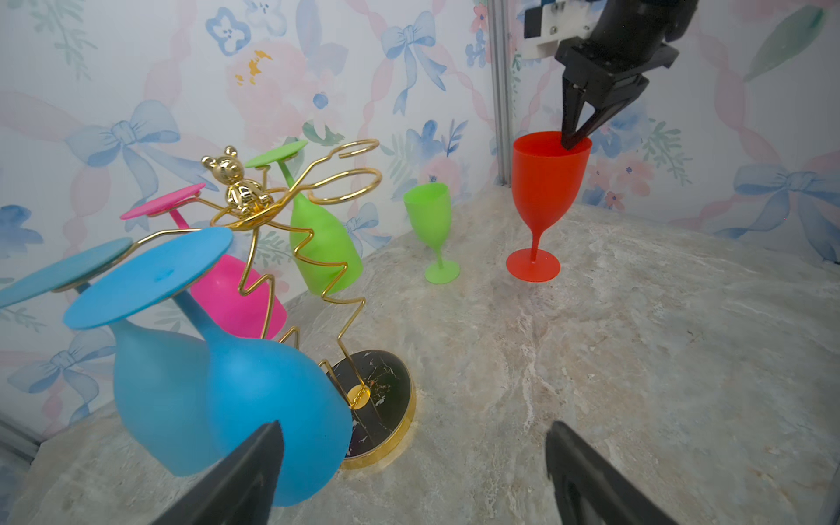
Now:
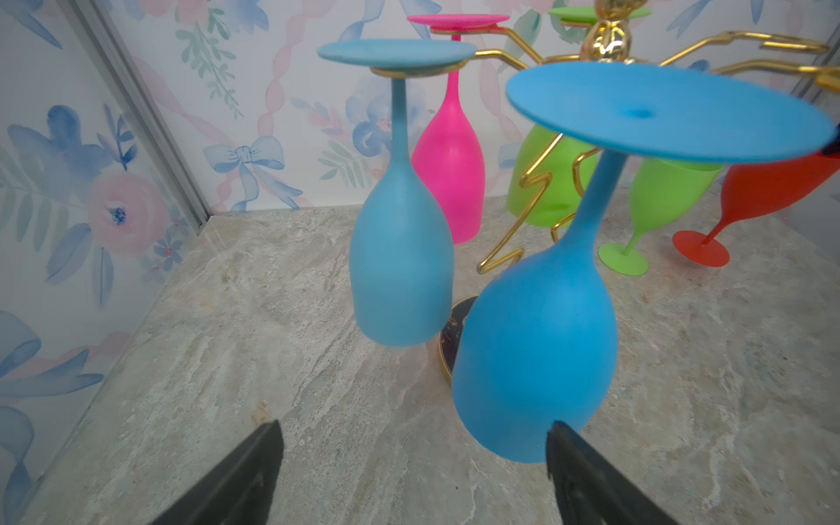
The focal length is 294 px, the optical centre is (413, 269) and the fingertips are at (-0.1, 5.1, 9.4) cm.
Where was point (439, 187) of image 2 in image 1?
[218, 311]
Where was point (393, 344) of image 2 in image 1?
[201, 469]
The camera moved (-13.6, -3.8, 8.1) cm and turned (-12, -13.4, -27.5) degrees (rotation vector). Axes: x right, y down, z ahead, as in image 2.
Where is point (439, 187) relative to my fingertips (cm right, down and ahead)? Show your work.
In image 1: (218, 311)
Lens distortion: small
Corrected for the turn = (218, 311) rotated by (12, 13.4, 27.5) degrees = (316, 179)
Disparity in x = 316 - 439 = -123 px
Pixels from centre = 316 - 413 = -97 px
Depth = (focal length · move right - pixels from centre · move ahead) / disparity = (294 · (-13.6) - (-97) · 8.1) / (-123) = (-3998.4 - (-785.7)) / (-123) = -3212.7 / (-123) = 26.1 cm
Right of the camera ≈ 2.3 cm
Down from the camera ≈ -6.8 cm
From the fingertips = (right, down, depth) - fingertips = (2.3, -6.8, 26.1) - (-0.1, 5.1, 9.4) = (2.4, -11.9, 16.7) cm
If I closed now, would that point be between the fingertips? no
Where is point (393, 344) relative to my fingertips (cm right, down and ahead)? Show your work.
In image 1: (201, 469)
Lens distortion: small
Corrected for the turn = (201, 469) rotated by (12, 13.4, 27.5) degrees = (261, 293)
Disparity in x = 261 - 393 = -132 px
Pixels from centre = 261 - 413 = -152 px
Depth = (focal length · move right - pixels from centre · move ahead) / disparity = (294 · (-13.6) - (-152) · 8.1) / (-132) = (-3998.4 - (-1231.2)) / (-132) = -2767.2 / (-132) = 21.0 cm
Right of the camera ≈ -1.4 cm
Down from the camera ≈ 5.0 cm
From the fingertips = (right, down, depth) - fingertips = (-1.4, 5.0, 21.0) - (-0.1, 5.1, 9.4) = (-1.3, -0.1, 11.6) cm
If I closed now, would that point be between the fingertips? no
